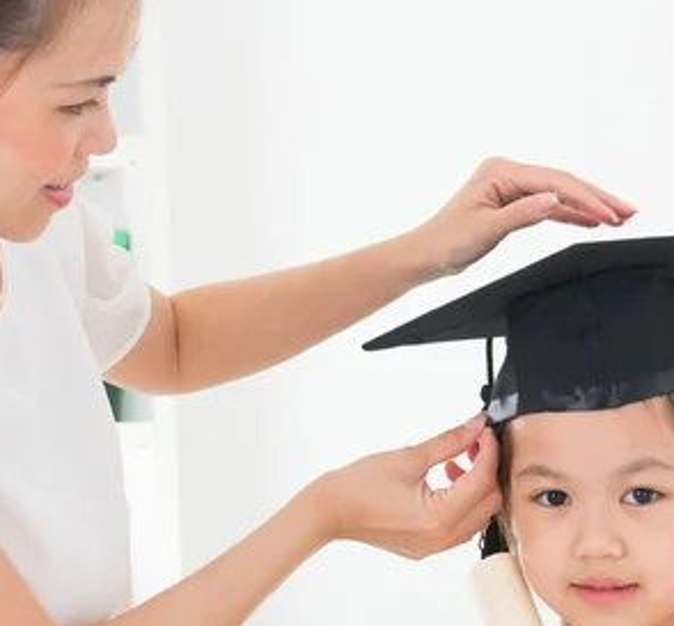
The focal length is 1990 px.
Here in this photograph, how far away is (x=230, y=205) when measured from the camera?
10.9 feet

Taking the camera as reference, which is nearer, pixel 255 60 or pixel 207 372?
pixel 207 372

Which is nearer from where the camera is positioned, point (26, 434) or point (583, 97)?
point (26, 434)

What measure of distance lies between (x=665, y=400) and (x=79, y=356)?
452 millimetres

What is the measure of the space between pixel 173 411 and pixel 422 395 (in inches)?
26.3

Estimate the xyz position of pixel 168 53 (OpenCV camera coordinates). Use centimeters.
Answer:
(-29, -45, 347)

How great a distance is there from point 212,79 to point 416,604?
1.07m

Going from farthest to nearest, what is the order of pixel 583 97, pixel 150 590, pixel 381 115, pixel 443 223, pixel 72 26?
pixel 150 590 → pixel 381 115 → pixel 583 97 → pixel 443 223 → pixel 72 26

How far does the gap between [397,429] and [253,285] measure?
0.92 m

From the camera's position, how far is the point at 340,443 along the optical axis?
2966 mm

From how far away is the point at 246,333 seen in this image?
6.00 ft

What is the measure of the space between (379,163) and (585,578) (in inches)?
56.9

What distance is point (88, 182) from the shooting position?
11.3ft

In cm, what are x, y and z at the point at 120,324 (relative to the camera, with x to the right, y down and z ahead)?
(-19, 1, 173)

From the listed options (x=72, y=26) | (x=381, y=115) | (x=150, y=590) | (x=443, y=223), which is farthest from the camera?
(x=150, y=590)

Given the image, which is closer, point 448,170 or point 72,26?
point 72,26

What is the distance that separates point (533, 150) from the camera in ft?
7.50

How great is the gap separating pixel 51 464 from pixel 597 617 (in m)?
0.41

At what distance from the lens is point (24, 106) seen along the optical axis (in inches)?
52.6

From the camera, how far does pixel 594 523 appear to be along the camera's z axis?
1.35 metres

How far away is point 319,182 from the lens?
299 cm

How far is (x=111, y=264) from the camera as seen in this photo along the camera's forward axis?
1726 mm

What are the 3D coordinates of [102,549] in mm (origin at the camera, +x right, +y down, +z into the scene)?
(-175, 176, 1471)
